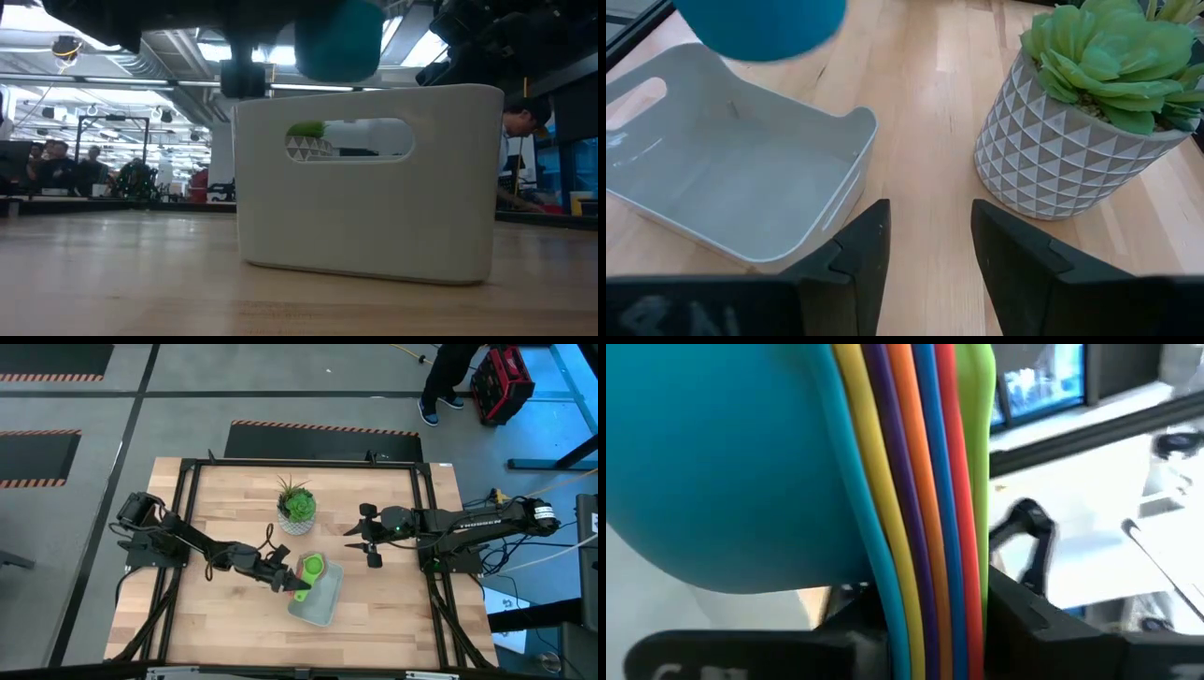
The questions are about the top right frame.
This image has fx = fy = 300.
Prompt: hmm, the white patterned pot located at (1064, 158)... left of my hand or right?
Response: right

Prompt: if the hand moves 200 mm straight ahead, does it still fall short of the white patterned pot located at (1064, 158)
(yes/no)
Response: No.

